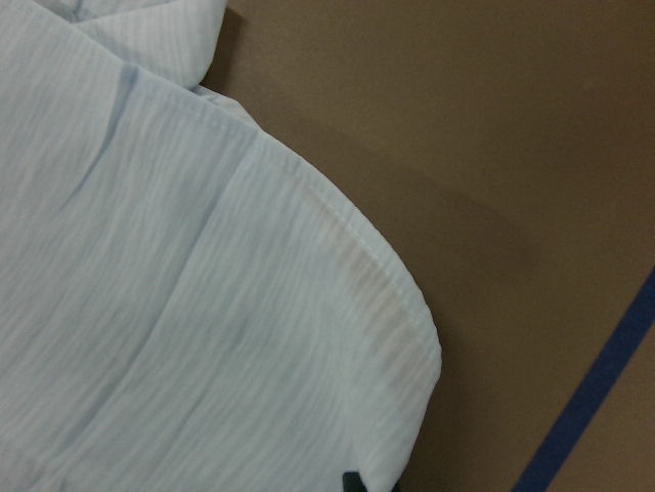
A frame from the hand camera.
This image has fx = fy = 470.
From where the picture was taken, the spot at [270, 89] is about 19.5 cm away.
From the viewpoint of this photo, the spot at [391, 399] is 14.8 cm away.
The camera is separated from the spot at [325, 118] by 19.2 cm.
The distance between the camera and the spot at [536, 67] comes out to 18.3 cm.
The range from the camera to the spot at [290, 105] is 19.4 cm.
